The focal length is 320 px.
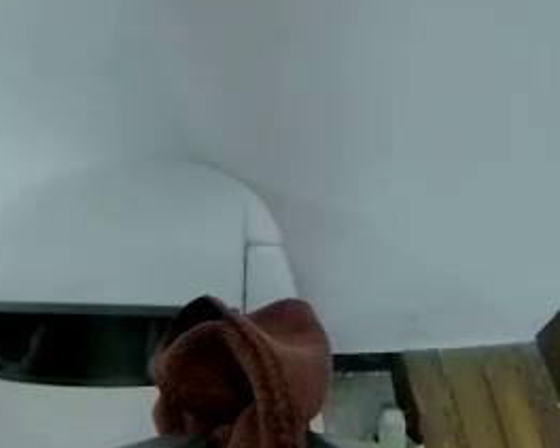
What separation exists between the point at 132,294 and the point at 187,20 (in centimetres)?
23.1

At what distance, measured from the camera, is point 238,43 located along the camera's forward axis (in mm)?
267

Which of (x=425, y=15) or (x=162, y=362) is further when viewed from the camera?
(x=425, y=15)

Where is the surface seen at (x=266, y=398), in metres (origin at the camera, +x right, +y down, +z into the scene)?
(-0.004, 0.052, 0.087)

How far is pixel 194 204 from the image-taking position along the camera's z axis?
0.26 metres

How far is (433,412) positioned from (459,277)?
26.5cm

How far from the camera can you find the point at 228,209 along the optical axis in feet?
0.83

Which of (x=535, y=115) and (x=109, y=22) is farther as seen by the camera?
(x=535, y=115)

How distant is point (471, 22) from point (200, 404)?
1.164ft

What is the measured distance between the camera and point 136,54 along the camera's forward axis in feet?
0.87

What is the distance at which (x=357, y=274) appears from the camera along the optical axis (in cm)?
45.9

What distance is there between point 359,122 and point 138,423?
1.033 ft

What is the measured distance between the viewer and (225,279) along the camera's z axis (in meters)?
0.19

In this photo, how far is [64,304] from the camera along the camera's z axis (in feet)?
0.55

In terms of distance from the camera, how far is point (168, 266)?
198 mm

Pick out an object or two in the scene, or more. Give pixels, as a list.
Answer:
- red-brown cloth [253, 402]

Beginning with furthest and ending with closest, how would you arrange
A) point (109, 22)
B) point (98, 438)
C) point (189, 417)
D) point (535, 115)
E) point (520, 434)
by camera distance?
point (520, 434), point (535, 115), point (109, 22), point (98, 438), point (189, 417)

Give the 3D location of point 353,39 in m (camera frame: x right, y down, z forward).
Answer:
(0.065, -0.164, 0.267)
